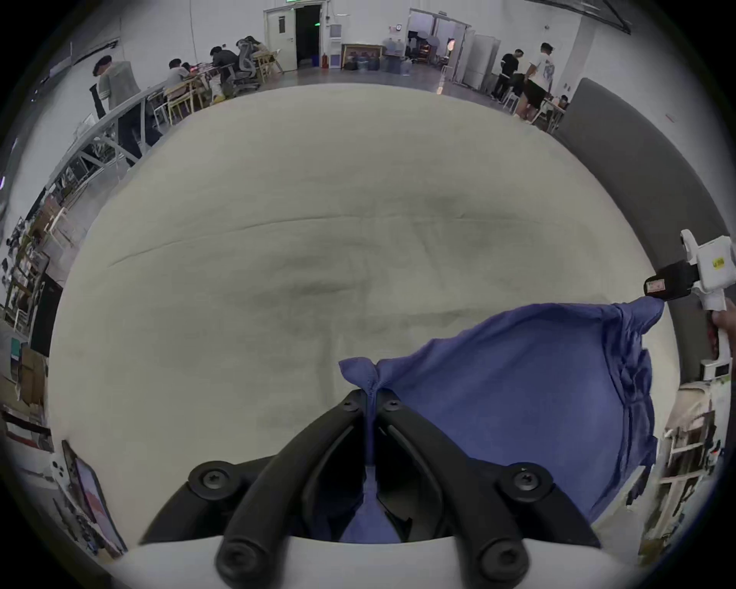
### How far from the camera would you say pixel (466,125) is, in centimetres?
46

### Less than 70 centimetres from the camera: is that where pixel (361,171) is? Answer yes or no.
yes

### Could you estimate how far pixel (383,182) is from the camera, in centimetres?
33

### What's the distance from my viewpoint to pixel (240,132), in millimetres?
363

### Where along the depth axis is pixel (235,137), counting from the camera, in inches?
14

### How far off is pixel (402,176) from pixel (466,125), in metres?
0.39

